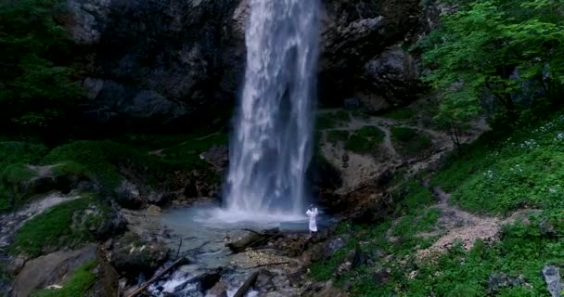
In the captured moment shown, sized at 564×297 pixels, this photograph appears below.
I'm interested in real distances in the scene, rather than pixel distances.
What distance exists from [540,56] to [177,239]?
13652mm

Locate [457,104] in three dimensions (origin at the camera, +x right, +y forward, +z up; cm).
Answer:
(615, 1412, 154)

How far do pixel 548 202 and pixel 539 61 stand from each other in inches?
224

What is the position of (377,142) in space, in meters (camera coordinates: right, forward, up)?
(6.27, 26.64, 0.40)

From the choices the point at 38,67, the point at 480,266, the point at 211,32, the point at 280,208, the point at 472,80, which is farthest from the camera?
the point at 211,32

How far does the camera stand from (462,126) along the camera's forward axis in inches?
976

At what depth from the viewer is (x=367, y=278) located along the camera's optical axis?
936 cm

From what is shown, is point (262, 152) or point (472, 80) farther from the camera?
point (262, 152)

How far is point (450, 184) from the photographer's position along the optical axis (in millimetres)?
13516

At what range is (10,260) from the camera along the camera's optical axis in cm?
1189

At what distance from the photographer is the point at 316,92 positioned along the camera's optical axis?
29.0 metres

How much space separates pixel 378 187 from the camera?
73.5 ft

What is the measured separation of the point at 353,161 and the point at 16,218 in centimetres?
1832

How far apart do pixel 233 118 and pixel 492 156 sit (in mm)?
18899

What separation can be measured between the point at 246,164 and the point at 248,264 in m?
12.3

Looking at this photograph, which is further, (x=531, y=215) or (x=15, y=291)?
(x=15, y=291)

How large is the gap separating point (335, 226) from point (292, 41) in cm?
1524

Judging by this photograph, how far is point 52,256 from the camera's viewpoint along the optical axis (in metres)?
11.0

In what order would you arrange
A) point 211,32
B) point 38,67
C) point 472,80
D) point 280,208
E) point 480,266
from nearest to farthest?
point 480,266 → point 472,80 → point 38,67 → point 280,208 → point 211,32

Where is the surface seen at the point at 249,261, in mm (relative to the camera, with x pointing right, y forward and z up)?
(-1066, 13062, -3647)

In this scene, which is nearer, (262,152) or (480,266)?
(480,266)

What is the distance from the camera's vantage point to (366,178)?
80.7 feet

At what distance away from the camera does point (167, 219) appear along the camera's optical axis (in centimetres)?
1861
